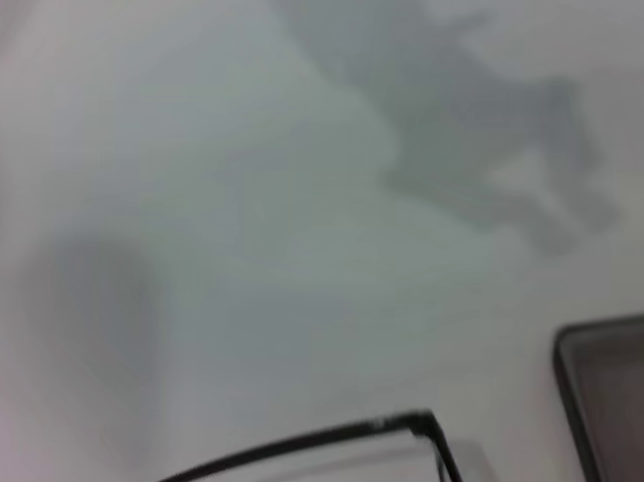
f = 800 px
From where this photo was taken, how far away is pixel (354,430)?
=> 312 mm
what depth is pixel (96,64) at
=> 425 mm
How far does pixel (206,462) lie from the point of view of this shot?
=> 311 mm
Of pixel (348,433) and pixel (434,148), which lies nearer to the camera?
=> pixel (348,433)
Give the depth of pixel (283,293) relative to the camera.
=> 345 mm
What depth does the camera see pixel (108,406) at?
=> 329 mm
